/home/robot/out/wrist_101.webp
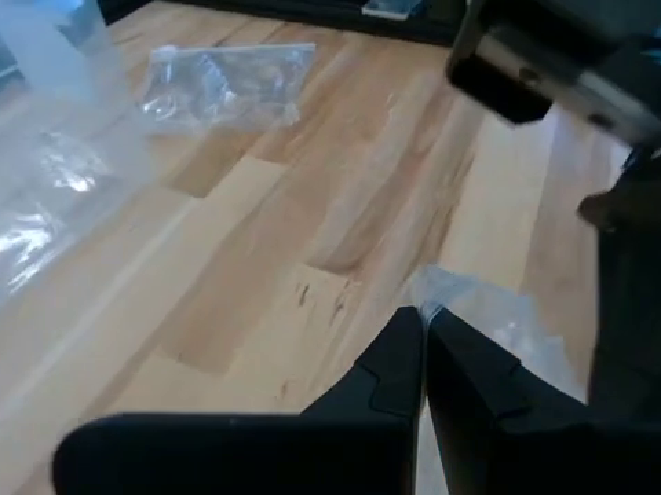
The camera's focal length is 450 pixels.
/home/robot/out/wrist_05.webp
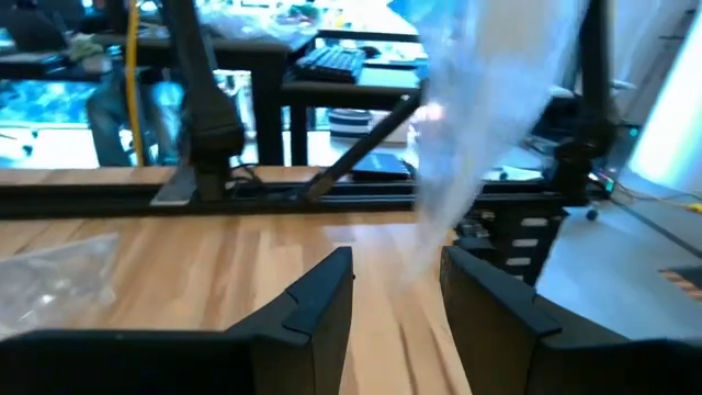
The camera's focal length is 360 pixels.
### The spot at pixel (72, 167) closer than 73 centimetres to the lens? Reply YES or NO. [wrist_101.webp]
YES

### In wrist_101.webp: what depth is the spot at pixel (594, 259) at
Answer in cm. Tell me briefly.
Approximately 26.0 centimetres.

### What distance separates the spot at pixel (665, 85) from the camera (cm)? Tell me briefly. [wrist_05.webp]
About 260.8 centimetres.

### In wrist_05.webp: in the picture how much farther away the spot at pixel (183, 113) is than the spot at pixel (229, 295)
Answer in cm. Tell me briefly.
It's 7.0 centimetres deeper.

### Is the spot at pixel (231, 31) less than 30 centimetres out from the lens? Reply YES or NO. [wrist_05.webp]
NO

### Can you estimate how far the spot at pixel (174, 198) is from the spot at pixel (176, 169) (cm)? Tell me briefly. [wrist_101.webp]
Around 3.2 centimetres, point to point.

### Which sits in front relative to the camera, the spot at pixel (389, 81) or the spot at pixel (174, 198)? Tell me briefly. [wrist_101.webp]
The spot at pixel (174, 198), by the look of it.

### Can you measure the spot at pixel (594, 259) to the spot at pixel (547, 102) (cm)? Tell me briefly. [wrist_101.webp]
Somewhere around 17.1 centimetres.

